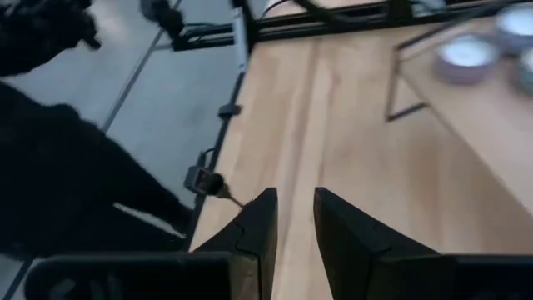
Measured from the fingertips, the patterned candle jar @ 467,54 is 35 cm away.
